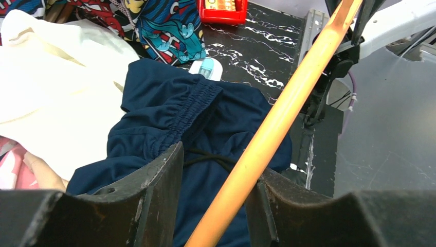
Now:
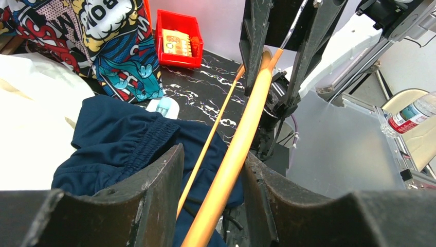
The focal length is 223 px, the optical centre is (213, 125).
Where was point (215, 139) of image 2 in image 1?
[259, 102]
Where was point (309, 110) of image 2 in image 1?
[373, 67]
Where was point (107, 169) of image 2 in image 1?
[153, 132]
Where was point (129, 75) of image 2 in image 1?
[171, 36]
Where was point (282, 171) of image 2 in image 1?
[332, 137]
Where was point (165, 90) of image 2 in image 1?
[207, 51]
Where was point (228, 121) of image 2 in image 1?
[275, 81]
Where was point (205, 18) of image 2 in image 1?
out of view
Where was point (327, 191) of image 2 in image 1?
[387, 159]
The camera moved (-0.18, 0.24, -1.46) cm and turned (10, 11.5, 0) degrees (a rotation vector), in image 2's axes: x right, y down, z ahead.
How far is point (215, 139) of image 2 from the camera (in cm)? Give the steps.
Same point in image 1: (259, 102)
Lens distortion: small
Corrected for the turn = (259, 102) rotated by (-10, -11.5, 0) degrees = (213, 141)
Disparity in x = 213 − 215 = -2 px, too small to triangulate
Depth by eye ≈ 48.6 cm
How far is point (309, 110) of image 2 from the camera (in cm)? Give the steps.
Same point in image 1: (373, 67)
Lens distortion: small
Corrected for the turn = (373, 67) rotated by (-10, -11.5, 0) degrees = (310, 111)
Disparity in x = 310 − 309 = 1 px, too small to triangulate
Depth by eye ≈ 71.2 cm
